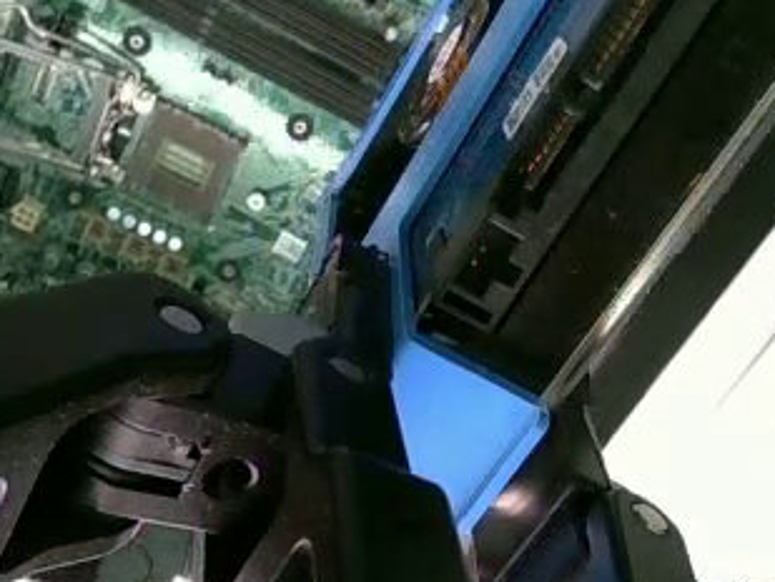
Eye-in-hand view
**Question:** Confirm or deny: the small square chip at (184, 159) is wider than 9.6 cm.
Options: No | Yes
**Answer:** No

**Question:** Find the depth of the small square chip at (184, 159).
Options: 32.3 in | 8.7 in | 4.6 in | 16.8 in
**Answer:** 16.8 in

